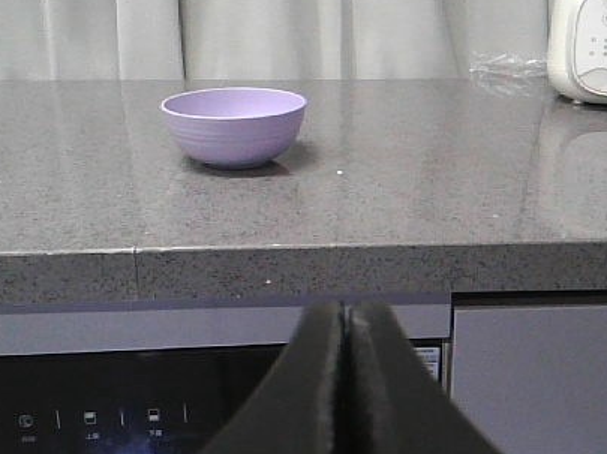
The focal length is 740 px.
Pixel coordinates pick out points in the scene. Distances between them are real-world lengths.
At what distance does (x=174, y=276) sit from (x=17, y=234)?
4.83 inches

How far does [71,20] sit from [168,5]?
0.473ft

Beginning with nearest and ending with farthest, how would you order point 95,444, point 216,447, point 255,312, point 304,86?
point 216,447 < point 255,312 < point 95,444 < point 304,86

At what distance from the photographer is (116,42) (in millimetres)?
1113

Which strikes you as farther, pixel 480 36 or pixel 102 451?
pixel 480 36

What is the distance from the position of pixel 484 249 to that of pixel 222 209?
8.19 inches

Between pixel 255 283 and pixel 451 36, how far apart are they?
71.5cm

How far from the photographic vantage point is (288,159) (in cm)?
72.1

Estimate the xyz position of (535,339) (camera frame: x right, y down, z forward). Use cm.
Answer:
(17.8, 8.6, 57.1)

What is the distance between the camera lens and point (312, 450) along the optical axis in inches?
3.07

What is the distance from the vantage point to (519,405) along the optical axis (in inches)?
23.39

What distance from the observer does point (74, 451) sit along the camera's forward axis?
0.607 m

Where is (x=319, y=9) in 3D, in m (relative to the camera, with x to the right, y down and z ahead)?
(0.024, -0.326, 1.097)

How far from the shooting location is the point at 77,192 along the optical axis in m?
0.639

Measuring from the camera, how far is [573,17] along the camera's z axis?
86.6 cm

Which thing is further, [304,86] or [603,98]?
[304,86]

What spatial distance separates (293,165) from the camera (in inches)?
27.58

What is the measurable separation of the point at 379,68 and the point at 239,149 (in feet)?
1.756

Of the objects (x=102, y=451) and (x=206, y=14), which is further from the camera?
(x=206, y=14)

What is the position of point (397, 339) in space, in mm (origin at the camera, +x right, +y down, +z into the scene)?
(13, 16, 104)

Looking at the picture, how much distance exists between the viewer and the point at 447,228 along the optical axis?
1.803ft

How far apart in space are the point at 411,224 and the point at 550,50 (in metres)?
0.506

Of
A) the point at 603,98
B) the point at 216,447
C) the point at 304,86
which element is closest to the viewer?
the point at 216,447
